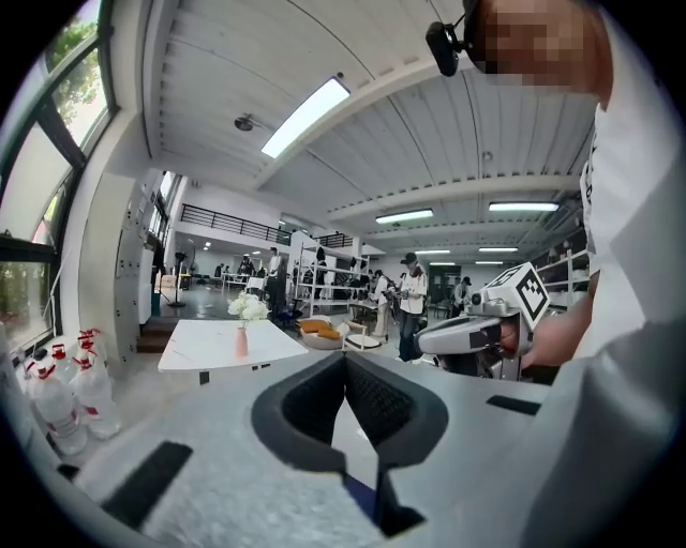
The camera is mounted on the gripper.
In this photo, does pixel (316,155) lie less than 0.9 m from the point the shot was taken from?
No

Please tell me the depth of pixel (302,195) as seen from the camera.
323 cm

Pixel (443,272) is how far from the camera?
500 cm

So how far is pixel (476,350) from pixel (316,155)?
262 cm

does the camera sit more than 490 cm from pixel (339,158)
No

